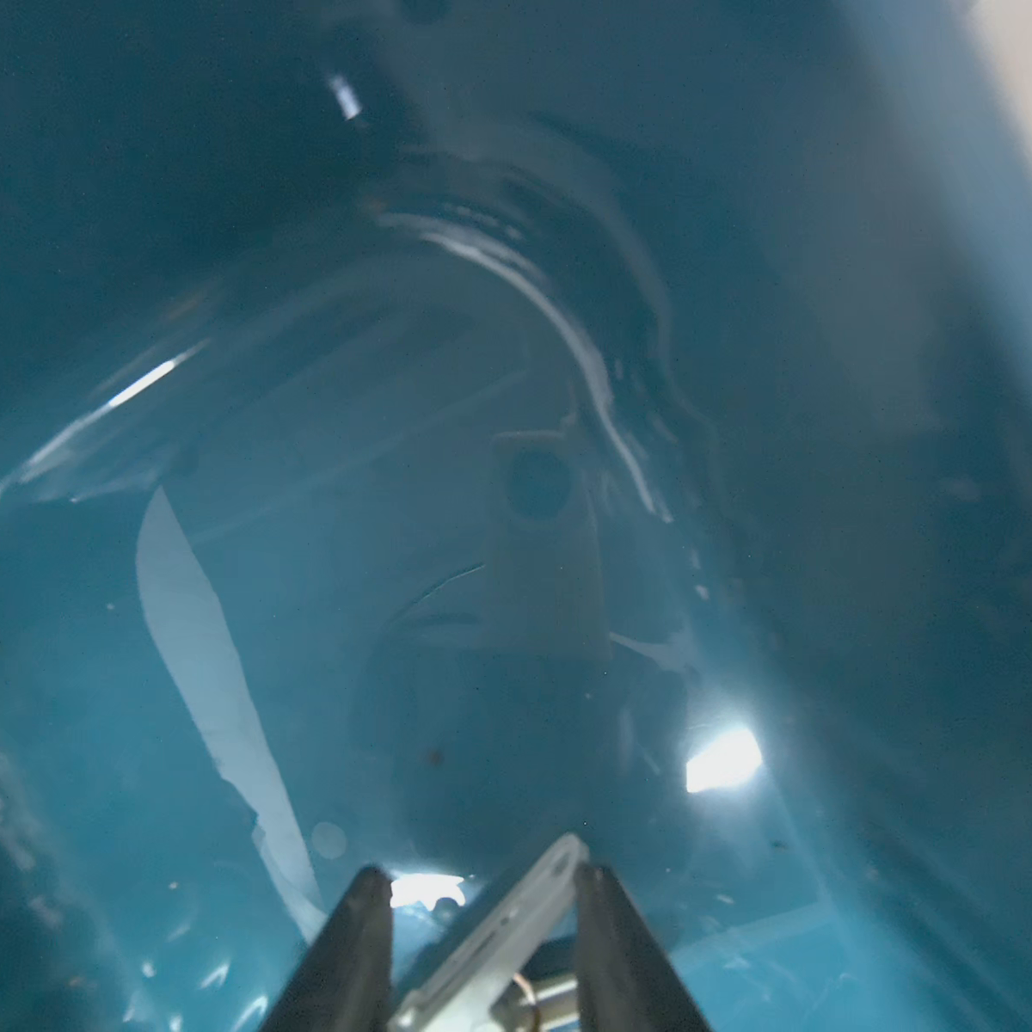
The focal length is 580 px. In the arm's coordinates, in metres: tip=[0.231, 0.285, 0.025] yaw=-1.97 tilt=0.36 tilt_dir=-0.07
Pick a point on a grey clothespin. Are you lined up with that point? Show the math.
Grey clothespin: at (506, 928)
Where the gripper would land: (502, 820)
Offset right in the image ≈ 0.001 m
Offset up in the image ≈ -0.016 m
Image right, in the arm's axes = (cos(yaw), sin(yaw)) = (cos(-1.97), sin(-1.97)) = (-0.389, -0.921)
Image up, in the arm's axes = (-sin(yaw), cos(yaw)) = (0.921, -0.389)
Move = offset right × image right + offset up × image up = 0.001 × (-0.389, -0.921) + (-0.016) × (0.921, -0.389) = (-0.015, 0.005) m
Target = tip + move = (0.231, 0.285) + (-0.015, 0.005) = (0.216, 0.290) m
Distance to move = √((-0.015)² + 0.005²) = 0.016 m
Lined up (within 0.02 m)? 0.016 < 0.02, so yes
